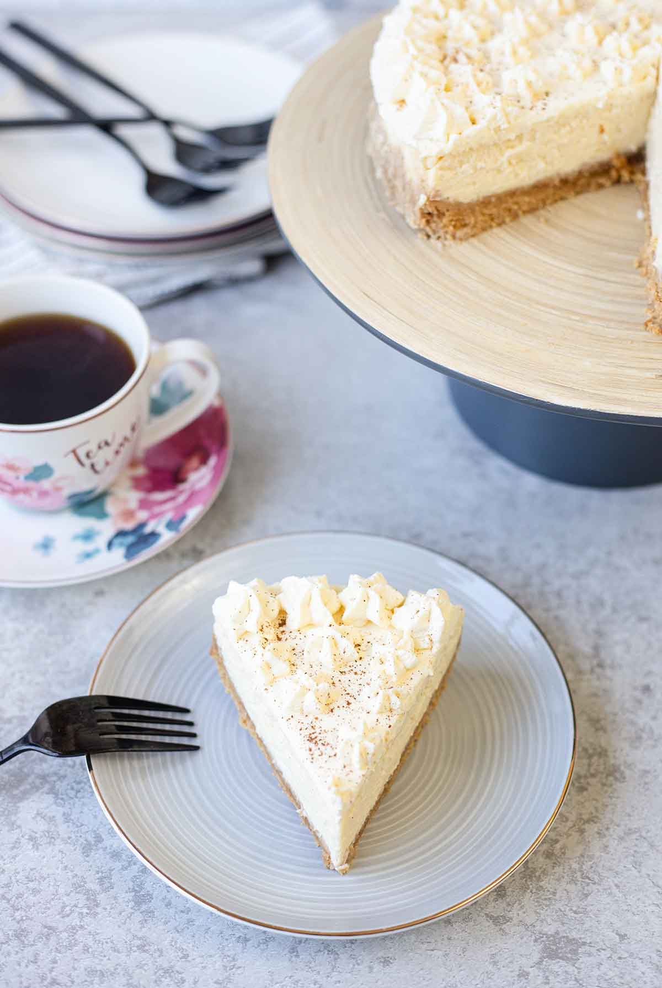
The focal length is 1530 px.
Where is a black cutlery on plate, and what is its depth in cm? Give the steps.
Pixel: (181, 145)
Edges: (9, 25), (249, 159)
Size in pixels = sqrt((249 - 9)^2 + (159 - 25)^2) = 275 px
True size ≈ 16.4 cm
Distance from the camera = focal length * true size / size in pixels = 1530 * 16.4 / 275 = 91.2 cm
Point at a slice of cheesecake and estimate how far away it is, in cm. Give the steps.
Pixel: (334, 689)
Edges: (325, 576), (342, 869)
Size in pixels = sqrt((342 - 325)^2 + (869 - 576)^2) = 293 px
True size ≈ 12.2 cm
Distance from the camera = focal length * true size / size in pixels = 1530 * 12.2 / 293 = 63.7 cm
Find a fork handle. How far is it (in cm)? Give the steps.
Pixel: (77, 63)
Edges: (10, 21), (155, 114)
Size in pixels = sqrt((155 - 10)^2 + (114 - 21)^2) = 172 px
True size ≈ 10.8 cm
Distance from the camera = focal length * true size / size in pixels = 1530 * 10.8 / 172 = 96.1 cm
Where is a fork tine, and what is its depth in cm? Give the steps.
Pixel: (138, 745)
Edges: (90, 745), (199, 746)
Size in pixels = sqrt((199 - 90)^2 + (746 - 745)^2) = 109 px
True size ≈ 4.6 cm
Distance from the camera = focal length * true size / size in pixels = 1530 * 4.6 / 109 = 64.6 cm
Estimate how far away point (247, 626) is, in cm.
64.4
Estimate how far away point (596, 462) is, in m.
0.78
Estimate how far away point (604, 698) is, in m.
0.71
